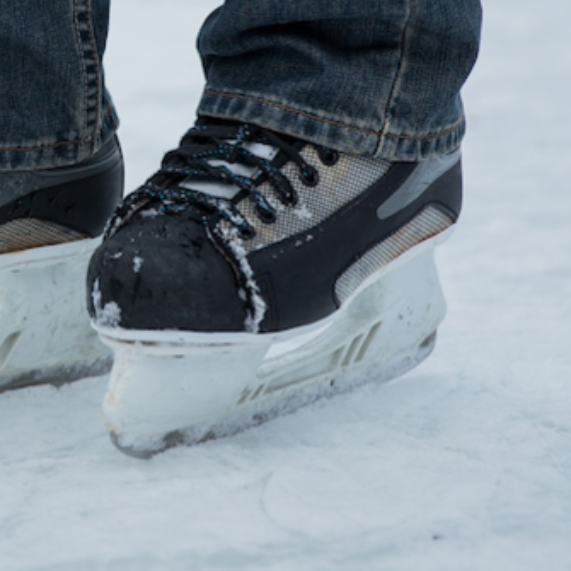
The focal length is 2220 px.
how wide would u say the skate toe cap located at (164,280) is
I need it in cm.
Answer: approximately 8.5 centimeters
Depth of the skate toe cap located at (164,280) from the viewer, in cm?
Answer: approximately 118.5 centimeters
